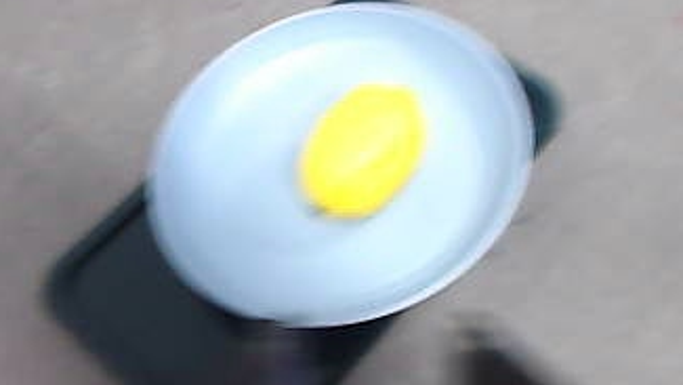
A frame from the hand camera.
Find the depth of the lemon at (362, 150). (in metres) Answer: I'd say 0.487 metres.
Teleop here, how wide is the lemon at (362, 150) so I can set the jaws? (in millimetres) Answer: 56 millimetres, roughly.
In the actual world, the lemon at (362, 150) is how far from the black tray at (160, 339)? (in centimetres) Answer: Close to 14.2 centimetres.
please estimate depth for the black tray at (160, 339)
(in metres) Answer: I'd say 0.490 metres.
